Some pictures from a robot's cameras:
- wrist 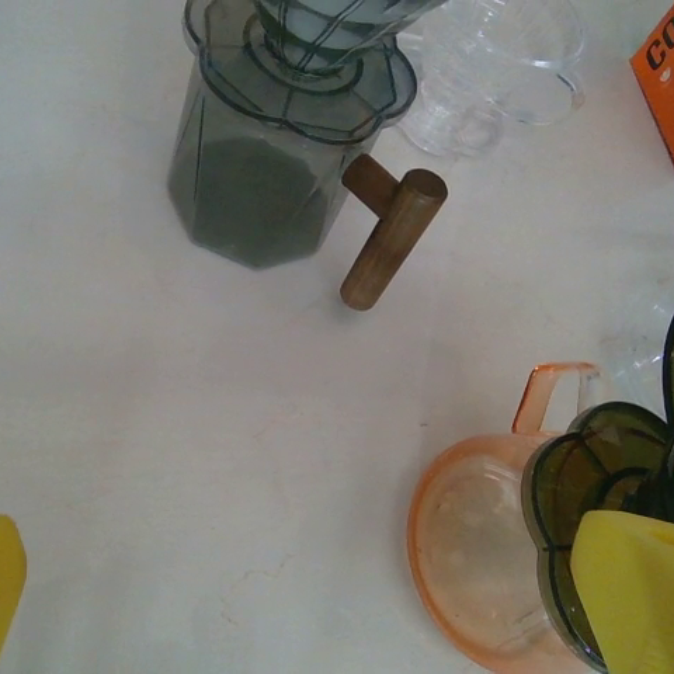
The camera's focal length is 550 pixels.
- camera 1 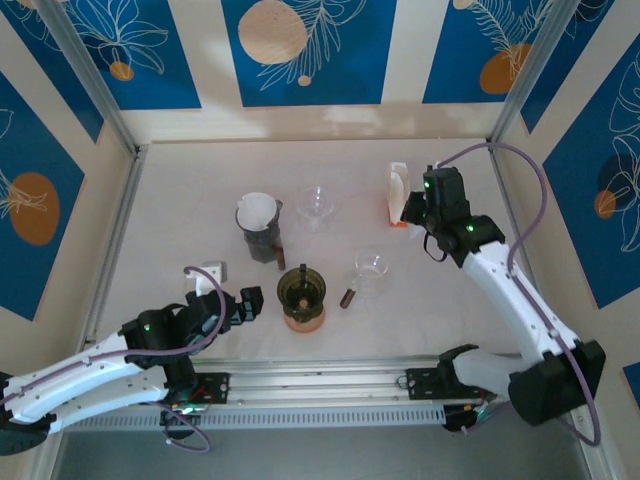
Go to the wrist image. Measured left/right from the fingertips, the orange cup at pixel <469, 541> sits 83 millimetres right.
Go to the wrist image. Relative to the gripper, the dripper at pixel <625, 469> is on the right.
